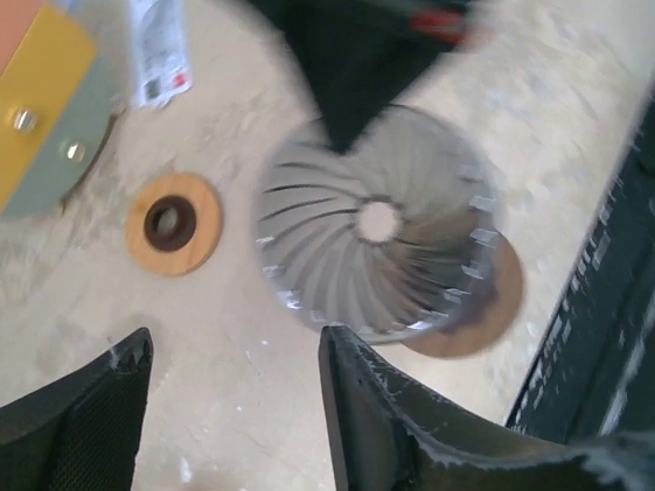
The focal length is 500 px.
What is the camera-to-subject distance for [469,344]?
33.6cm

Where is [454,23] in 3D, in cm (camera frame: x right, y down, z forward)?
(3.9, -6.8, 16.0)

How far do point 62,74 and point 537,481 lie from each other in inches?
22.81

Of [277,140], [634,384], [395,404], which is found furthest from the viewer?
[277,140]

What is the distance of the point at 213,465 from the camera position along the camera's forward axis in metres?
0.496

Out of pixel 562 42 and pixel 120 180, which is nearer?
pixel 562 42

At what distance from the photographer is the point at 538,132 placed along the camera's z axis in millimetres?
504

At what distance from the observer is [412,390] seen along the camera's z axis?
98 mm

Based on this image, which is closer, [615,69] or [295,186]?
[295,186]

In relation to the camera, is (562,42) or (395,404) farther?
(562,42)

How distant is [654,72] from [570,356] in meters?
0.273

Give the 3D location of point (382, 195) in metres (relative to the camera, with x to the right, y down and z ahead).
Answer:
(0.027, -0.025, 0.258)

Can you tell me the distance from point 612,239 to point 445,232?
0.991ft

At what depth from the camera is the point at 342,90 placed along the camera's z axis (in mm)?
206

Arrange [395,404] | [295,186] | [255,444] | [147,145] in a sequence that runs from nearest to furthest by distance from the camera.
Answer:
[395,404], [295,186], [255,444], [147,145]

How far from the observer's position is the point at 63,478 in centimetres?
7.6

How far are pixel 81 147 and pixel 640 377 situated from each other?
59.5 centimetres

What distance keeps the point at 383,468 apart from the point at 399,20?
0.434 ft

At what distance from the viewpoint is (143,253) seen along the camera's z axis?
0.554m

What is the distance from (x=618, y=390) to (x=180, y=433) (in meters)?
0.406

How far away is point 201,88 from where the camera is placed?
600mm

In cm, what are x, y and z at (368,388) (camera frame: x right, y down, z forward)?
(0.8, 2.8, 9.9)

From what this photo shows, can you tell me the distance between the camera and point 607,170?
483mm
